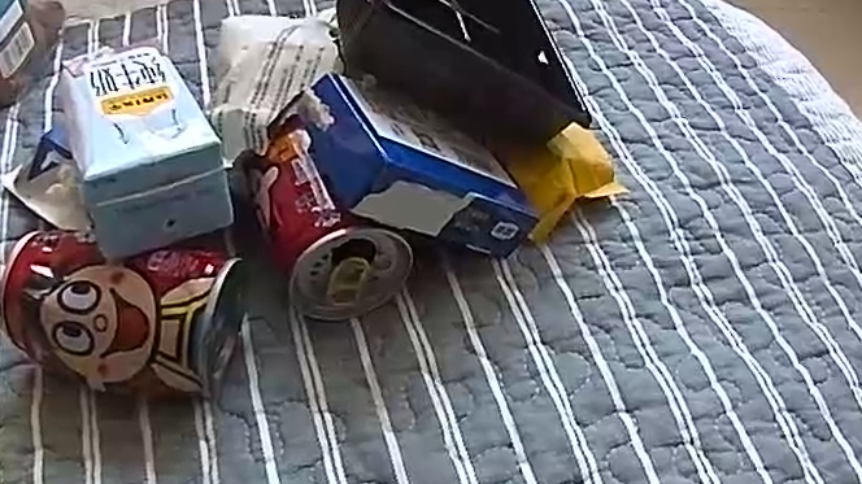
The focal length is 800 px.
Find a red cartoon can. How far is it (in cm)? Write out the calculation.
Position in the image: (152, 323)
Opposite edges: (113, 390), (126, 259)
Apparent size = sqrt((126 - 113)^2 + (390 - 259)^2) = 132 px
Actual size ≈ 4.6 cm
Depth = focal length * actual size / apparent size = 800 * 4.6 / 132 = 27.9 cm
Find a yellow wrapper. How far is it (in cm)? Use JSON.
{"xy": [564, 170], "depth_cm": 33.9}
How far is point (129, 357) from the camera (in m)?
0.262
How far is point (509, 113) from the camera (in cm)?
31.8
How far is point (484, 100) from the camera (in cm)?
31.2
